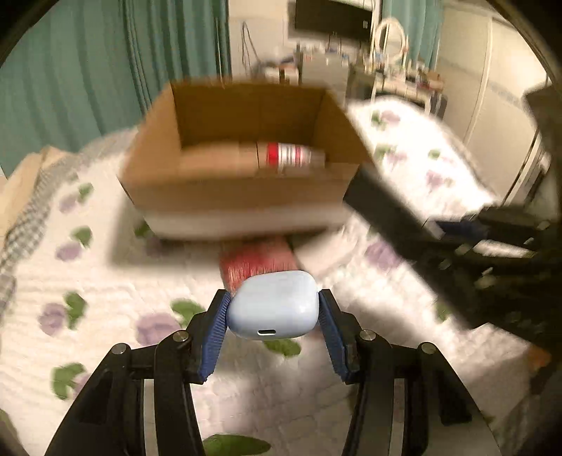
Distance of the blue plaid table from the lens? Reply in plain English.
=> This image doesn't seem to have a blue plaid table in it.
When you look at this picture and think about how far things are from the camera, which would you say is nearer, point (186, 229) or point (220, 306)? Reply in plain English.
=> It's point (220, 306).
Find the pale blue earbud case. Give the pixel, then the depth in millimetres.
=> (274, 305), 103 millimetres
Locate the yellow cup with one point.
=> I can't find the yellow cup in this picture.
